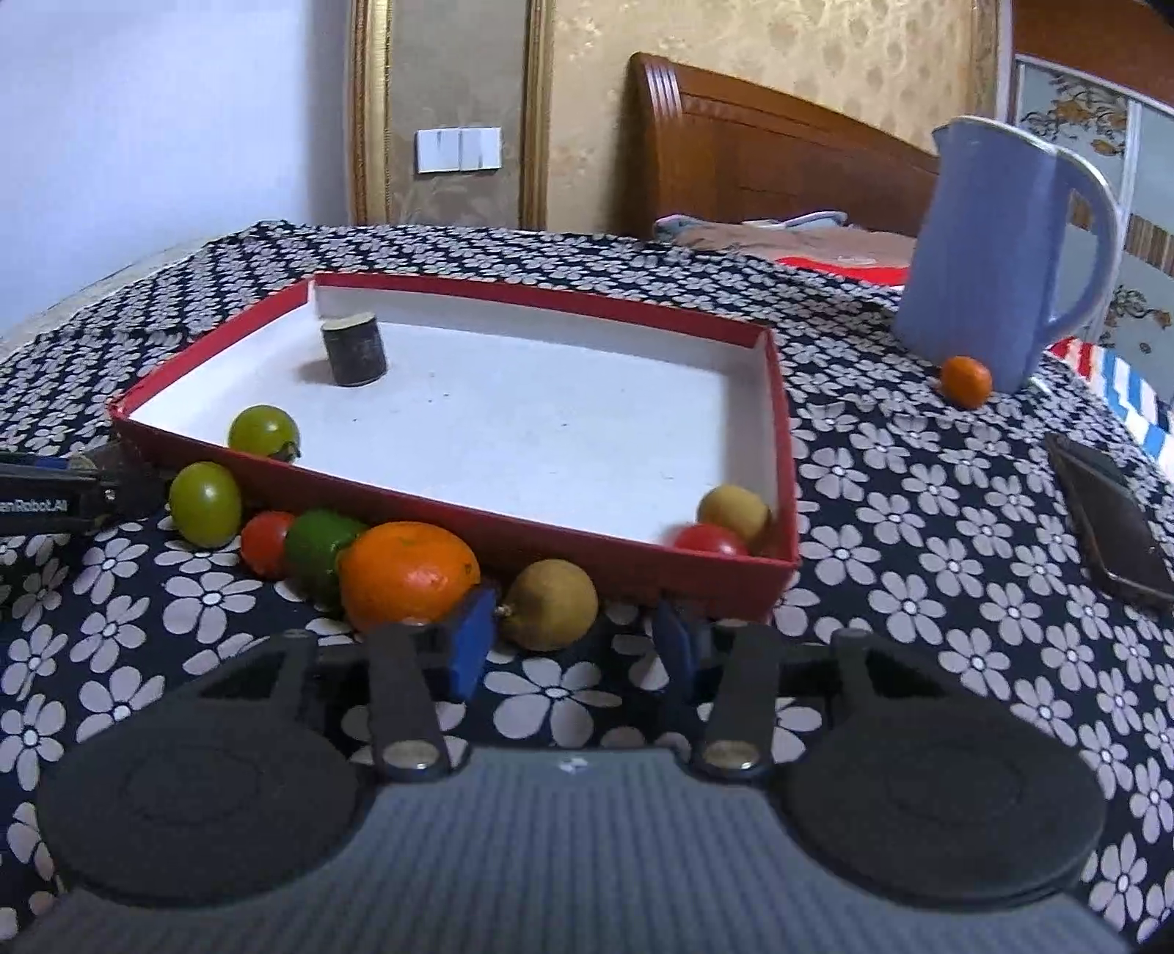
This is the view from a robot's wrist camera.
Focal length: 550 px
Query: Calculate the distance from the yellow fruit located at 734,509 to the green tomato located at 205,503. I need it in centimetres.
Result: 20.1 centimetres.
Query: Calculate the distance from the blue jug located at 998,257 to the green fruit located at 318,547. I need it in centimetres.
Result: 51.1 centimetres.
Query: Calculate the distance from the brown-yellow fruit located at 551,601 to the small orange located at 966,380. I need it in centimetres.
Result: 35.9 centimetres.
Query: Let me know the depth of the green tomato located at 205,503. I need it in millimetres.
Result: 179 millimetres.
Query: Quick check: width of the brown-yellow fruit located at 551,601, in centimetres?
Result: 2.7 centimetres.
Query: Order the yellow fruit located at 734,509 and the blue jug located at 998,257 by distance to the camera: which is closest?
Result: The yellow fruit.
